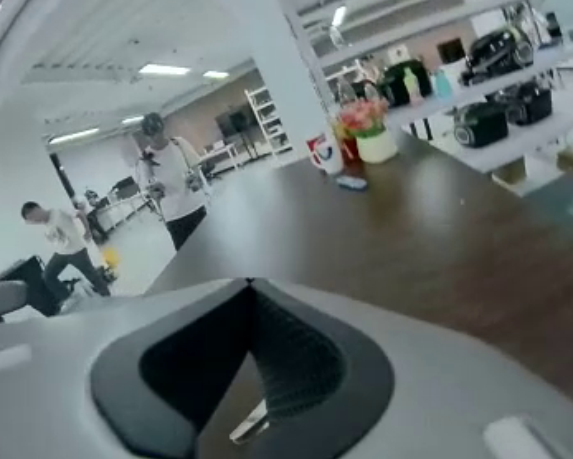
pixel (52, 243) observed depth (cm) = 192.4
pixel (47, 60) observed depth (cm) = 142.1
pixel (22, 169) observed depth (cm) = 209.2
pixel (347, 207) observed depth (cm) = 57.7
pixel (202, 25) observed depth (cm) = 248.1
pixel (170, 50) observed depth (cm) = 278.6
